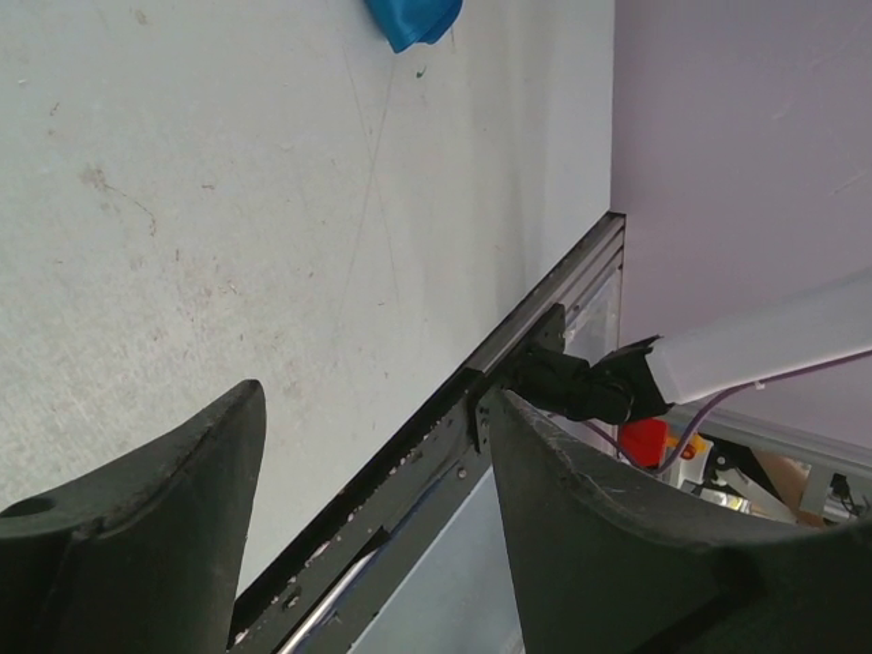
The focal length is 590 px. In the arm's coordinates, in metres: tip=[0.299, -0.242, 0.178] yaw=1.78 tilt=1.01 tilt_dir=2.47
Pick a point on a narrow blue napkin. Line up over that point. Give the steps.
Narrow blue napkin: at (420, 30)
Going straight down, the gripper lands at: (73, 296)
Gap right in the picture ~ 0.213 m
Gap up in the picture ~ 0.126 m
Picture right, in the arm's axes = (cos(yaw), sin(yaw)) = (cos(1.78), sin(1.78)) = (-0.208, 0.978)
Picture up, in the arm's axes = (-sin(yaw), cos(yaw)) = (-0.978, -0.208)
Move = gap right * picture right + gap up * picture up = 0.213 * (-0.208, 0.978) + 0.126 * (-0.978, -0.208) = (-0.168, 0.182) m
Target = tip + move = (0.299, -0.242) + (-0.168, 0.182) = (0.131, -0.060) m
Distance to move = sqrt((-0.168)**2 + 0.182**2) = 0.248 m
Lined up to begin with (within 0.02 m)? 0.248 >= 0.02, so no
